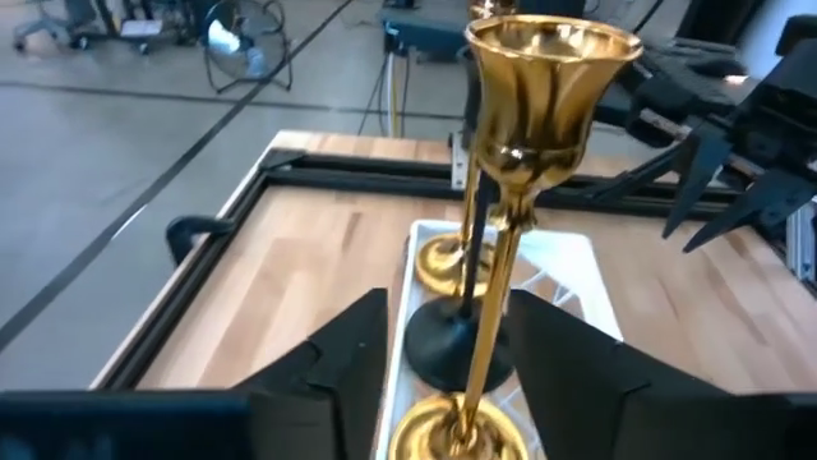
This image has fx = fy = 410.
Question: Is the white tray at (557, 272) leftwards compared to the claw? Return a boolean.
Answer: false

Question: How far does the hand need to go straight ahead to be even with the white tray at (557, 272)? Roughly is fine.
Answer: Around 18 centimeters to go.

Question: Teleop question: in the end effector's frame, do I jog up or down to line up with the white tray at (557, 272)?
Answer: Go down.

